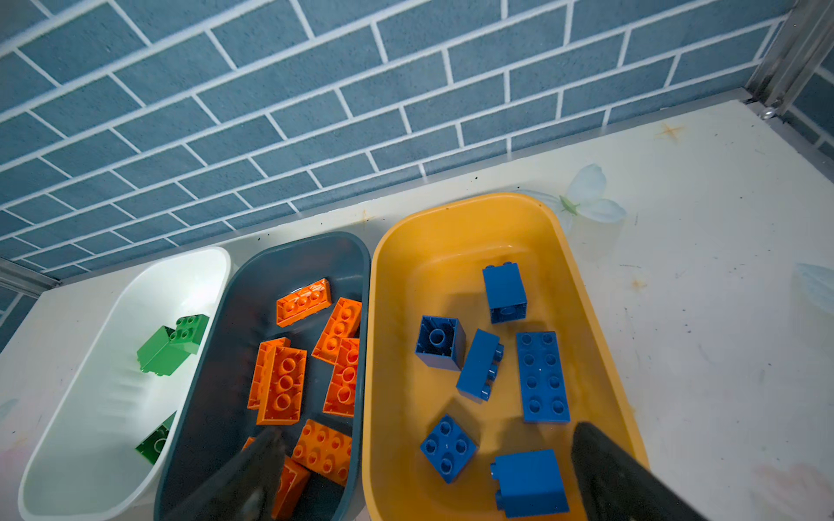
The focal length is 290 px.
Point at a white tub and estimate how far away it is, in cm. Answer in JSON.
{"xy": [88, 476], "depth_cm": 27.4}
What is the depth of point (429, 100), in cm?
35.2
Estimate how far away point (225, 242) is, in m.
0.464
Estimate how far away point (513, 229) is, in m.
0.294
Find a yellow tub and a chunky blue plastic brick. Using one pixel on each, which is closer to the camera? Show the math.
Yellow tub: at (432, 255), depth ≈ 32.4 cm
Chunky blue plastic brick: at (531, 487), depth ≈ 18.7 cm
Depths: 18.7 < 32.4
Closer to the camera: chunky blue plastic brick
